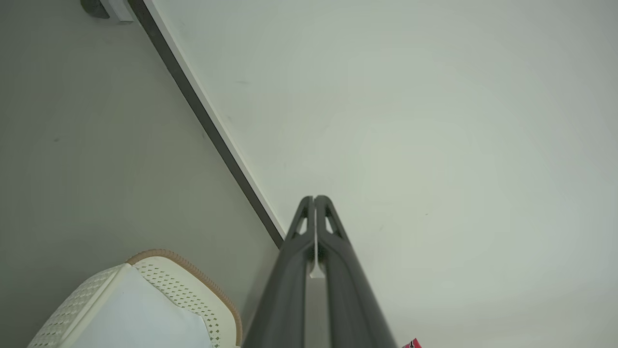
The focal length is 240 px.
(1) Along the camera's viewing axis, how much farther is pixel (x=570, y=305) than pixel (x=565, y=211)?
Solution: 22.2 centimetres
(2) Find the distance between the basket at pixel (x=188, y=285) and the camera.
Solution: 44.9 centimetres
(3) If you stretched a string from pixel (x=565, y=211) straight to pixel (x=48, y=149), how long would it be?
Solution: 135.2 centimetres
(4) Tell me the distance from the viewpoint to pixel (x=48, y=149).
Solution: 38.0 centimetres
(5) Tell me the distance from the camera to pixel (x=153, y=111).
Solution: 60.2 centimetres
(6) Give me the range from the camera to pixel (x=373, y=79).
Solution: 63.0 centimetres
